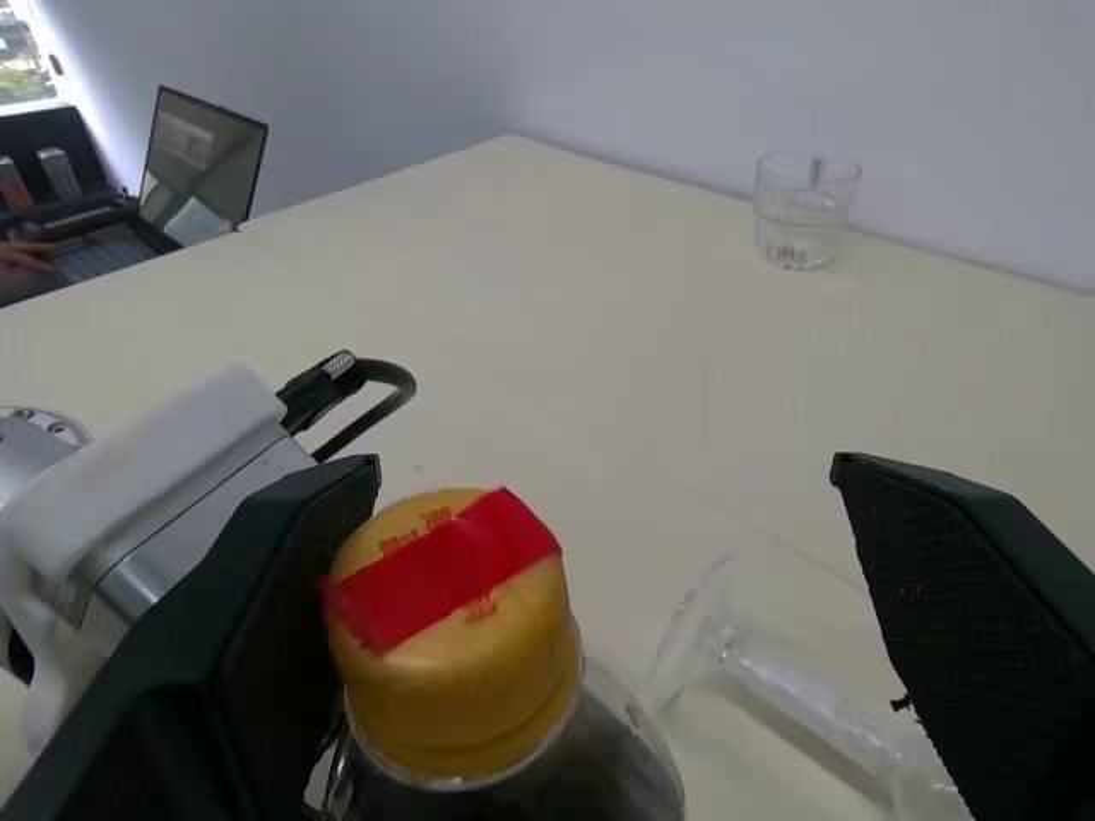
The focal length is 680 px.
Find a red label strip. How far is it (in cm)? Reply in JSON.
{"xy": [466, 556], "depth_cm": 7.7}
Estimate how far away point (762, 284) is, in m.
0.542
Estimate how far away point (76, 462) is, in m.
0.111
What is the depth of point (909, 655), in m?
0.082
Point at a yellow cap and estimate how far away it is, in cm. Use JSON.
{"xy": [457, 702], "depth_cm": 6.7}
